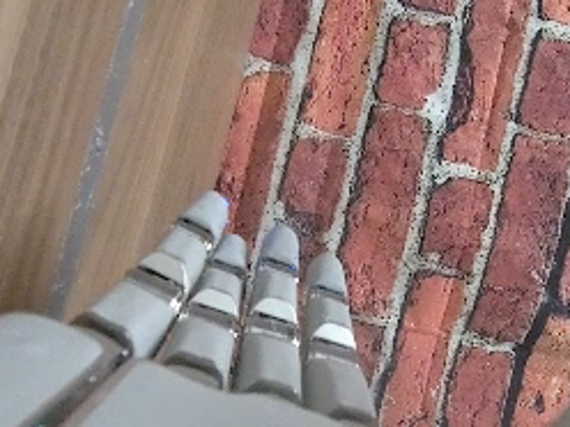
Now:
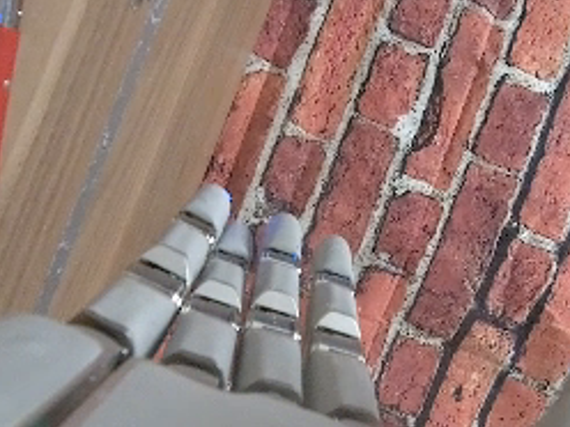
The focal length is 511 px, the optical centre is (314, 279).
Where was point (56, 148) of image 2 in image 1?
[32, 141]
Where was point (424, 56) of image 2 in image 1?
[444, 25]
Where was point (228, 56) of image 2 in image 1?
[224, 59]
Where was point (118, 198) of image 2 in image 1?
[122, 222]
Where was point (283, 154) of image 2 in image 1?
[300, 161]
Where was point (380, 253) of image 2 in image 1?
[428, 254]
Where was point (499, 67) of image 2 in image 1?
[532, 23]
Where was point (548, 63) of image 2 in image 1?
out of view
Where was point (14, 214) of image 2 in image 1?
out of view
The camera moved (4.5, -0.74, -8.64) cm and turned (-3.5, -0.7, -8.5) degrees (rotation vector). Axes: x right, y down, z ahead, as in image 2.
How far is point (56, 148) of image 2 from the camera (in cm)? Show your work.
Match in image 1: (32, 141)
Lens distortion: small, but non-square pixels can throw off triangulation
Depth ≈ 26.7 cm
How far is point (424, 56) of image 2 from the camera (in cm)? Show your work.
Match in image 1: (444, 25)
Lens distortion: small, but non-square pixels can throw off triangulation
Depth ≈ 56.8 cm
